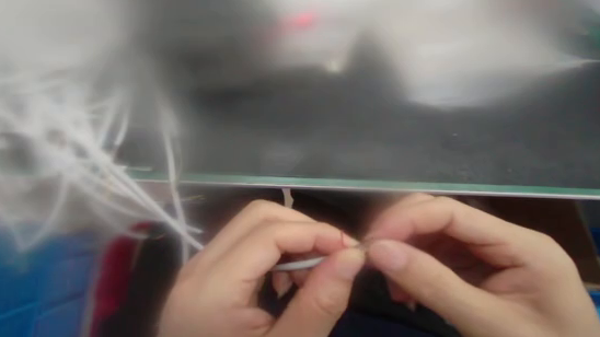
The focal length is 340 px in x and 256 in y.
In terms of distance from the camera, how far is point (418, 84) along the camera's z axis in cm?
32.3

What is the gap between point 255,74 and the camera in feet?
0.96

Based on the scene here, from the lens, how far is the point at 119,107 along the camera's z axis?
0.891ft

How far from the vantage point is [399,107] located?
0.32 meters

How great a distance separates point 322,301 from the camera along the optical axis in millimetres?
170

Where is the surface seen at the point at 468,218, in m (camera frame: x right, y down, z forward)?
(0.079, 0.029, 0.180)

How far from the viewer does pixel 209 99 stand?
28.5 cm

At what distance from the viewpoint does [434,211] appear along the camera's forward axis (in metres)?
0.18

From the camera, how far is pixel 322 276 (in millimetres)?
175

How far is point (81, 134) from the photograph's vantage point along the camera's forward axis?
0.26 metres
